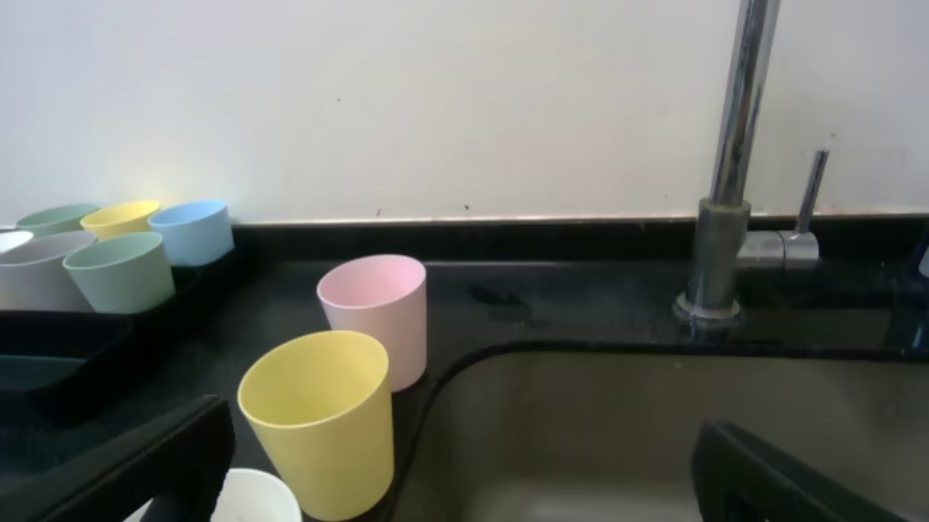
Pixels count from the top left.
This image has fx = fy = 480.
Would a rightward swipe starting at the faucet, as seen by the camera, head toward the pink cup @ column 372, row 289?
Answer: No
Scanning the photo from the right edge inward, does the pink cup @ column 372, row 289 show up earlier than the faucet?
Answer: No
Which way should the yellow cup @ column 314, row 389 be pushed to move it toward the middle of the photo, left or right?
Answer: Right
